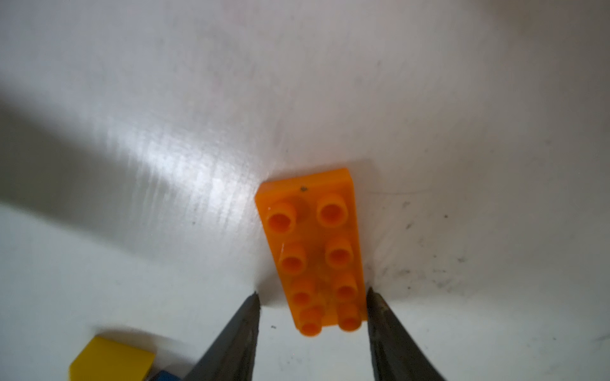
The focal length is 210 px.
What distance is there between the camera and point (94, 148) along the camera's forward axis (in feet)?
0.23

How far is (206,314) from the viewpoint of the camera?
0.11m

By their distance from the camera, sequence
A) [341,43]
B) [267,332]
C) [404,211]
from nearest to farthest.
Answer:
[341,43] < [404,211] < [267,332]

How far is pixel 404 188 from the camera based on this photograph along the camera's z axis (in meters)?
0.08

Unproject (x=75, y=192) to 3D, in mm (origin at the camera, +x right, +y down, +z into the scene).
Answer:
(-85, 2, 78)

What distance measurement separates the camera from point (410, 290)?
10.2cm

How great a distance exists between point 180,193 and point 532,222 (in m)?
0.14

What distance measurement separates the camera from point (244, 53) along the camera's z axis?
0.198ft

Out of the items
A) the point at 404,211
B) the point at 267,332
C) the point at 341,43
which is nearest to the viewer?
the point at 341,43

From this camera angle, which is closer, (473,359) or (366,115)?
(366,115)

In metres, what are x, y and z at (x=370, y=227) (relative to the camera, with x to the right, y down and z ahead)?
(0.025, 0.015, 0.086)

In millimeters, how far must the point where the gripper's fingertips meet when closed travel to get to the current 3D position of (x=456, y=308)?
75

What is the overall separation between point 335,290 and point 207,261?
0.181 ft

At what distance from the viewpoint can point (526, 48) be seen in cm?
6.2

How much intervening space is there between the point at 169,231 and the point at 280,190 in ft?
0.17

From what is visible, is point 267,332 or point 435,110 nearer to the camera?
point 435,110

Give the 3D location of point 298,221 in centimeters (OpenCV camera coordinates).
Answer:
(-0.3, 1.1, 7.2)

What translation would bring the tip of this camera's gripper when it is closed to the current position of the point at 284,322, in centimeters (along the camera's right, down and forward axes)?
(-1.3, 1.4, 1.4)

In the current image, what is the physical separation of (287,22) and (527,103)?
0.08 m

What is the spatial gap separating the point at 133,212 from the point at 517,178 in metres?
0.14

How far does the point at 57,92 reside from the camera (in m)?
0.06

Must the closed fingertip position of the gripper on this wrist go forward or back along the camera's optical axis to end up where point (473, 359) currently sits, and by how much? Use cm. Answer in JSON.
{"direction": "forward", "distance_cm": 3.2}

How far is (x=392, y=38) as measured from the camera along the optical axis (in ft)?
0.20

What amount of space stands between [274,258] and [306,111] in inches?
1.95

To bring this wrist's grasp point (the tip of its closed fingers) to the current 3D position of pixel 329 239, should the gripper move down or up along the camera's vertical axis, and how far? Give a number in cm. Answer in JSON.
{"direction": "up", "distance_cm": 3.4}

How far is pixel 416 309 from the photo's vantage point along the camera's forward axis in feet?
0.35

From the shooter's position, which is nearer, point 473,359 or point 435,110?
point 435,110
